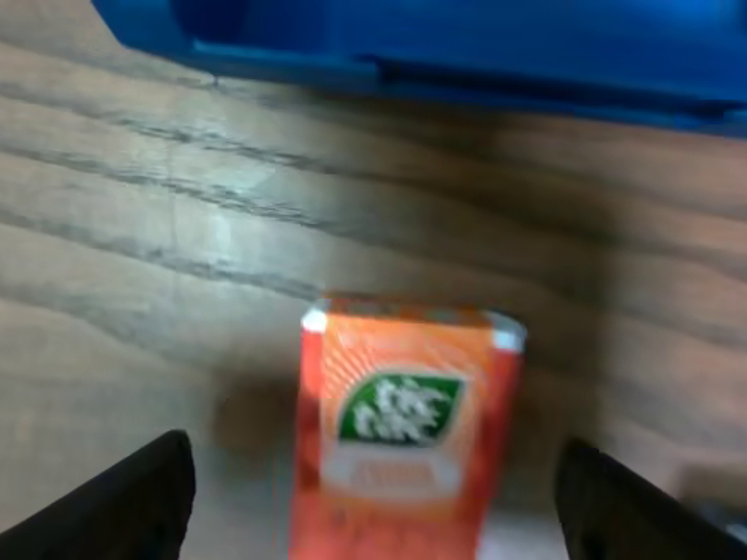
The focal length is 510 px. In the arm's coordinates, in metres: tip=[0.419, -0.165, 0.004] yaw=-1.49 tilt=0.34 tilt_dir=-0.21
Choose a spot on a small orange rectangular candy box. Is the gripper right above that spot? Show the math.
Small orange rectangular candy box: pixel (406, 428)
Where the gripper would land: (365, 468)
Gap right in the image ≈ 0.008 m
Gap up in the image ≈ 0.009 m
Image right, in the arm's axes = (cos(yaw), sin(yaw)) = (cos(-1.49), sin(-1.49)) = (0.081, -0.997)
Image up, in the arm's axes = (-sin(yaw), cos(yaw)) = (0.997, 0.081)
Move = gap right · image right + gap up · image up = 0.008 · (0.081, -0.997) + 0.009 · (0.997, 0.081) = (0.010, -0.007) m
Goal = tip + move = (0.419, -0.165) + (0.010, -0.007) = (0.429, -0.172) m
Distance to move = √(0.010² + (-0.007)²) = 0.012 m
Lined up (within 0.02 m)? 0.012 < 0.02, so yes
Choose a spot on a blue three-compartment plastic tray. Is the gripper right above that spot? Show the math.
Blue three-compartment plastic tray: pixel (501, 45)
Where the gripper would land: (365, 468)
Gap right in the image ≈ 0.024 m
Gap up in the image ≈ 0.079 m
Image right, in the arm's axes = (cos(yaw), sin(yaw)) = (cos(-1.49), sin(-1.49)) = (0.081, -0.997)
Image up, in the arm's axes = (-sin(yaw), cos(yaw)) = (0.997, 0.081)
Move = gap right · image right + gap up · image up = 0.024 · (0.081, -0.997) + 0.079 · (0.997, 0.081) = (0.081, -0.018) m
Goal = tip + move = (0.419, -0.165) + (0.081, -0.018) = (0.500, -0.183) m
Distance to move = √(0.081² + (-0.018)²) = 0.083 m
Lined up (within 0.02 m)? 0.083 ≥ 0.02, so no
